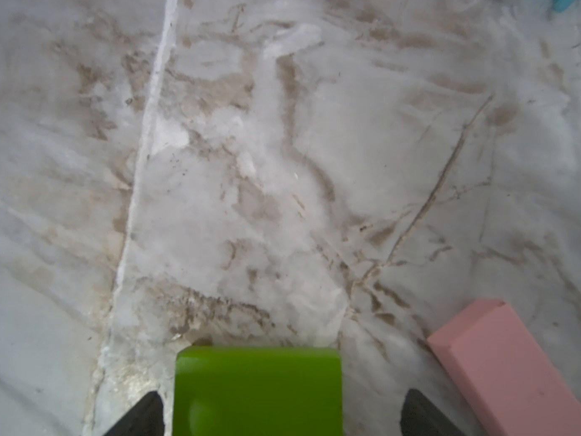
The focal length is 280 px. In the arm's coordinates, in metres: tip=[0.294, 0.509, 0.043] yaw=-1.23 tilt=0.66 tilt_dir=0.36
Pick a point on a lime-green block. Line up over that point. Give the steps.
Lime-green block: pixel (257, 396)
Spot straight below the gripper: (280, 401)
Error right in the picture ≈ -0.008 m
Error up in the picture ≈ 0.002 m
Picture right, in the arm's axes = (cos(yaw), sin(yaw)) = (cos(-1.23), sin(-1.23)) = (0.334, -0.942)
Picture up, in the arm's axes = (-sin(yaw), cos(yaw)) = (0.942, 0.334)
Move = error right × picture right + error up × picture up = -0.008 × (0.334, -0.942) + 0.002 × (0.942, 0.334) = (-0.001, 0.008) m
New position = tip + move = (0.294, 0.509) + (-0.001, 0.008) = (0.293, 0.517) m
Length of the move = √((-0.001)² + 0.008²) = 0.008 m
Lined up to begin with (within 0.02 m)? 0.008 < 0.02, so yes
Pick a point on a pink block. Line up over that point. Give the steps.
Pink block: pixel (518, 396)
Spot straight below the gripper: (280, 401)
Error right in the picture ≈ 0.085 m
Error up in the picture ≈ 0.000 m
Picture right, in the arm's axes = (cos(yaw), sin(yaw)) = (cos(-1.23), sin(-1.23)) = (0.334, -0.942)
Picture up, in the arm's axes = (-sin(yaw), cos(yaw)) = (0.942, 0.334)
Move = error right × picture right + error up × picture up = 0.085 × (0.334, -0.942) + 0.000 × (0.942, 0.334) = (0.028, -0.080) m
New position = tip + move = (0.294, 0.509) + (0.028, -0.080) = (0.322, 0.429) m
Length of the move = √(0.028² + (-0.080)²) = 0.085 m
Lined up to begin with (within 0.02 m)? 0.085 ≥ 0.02, so no
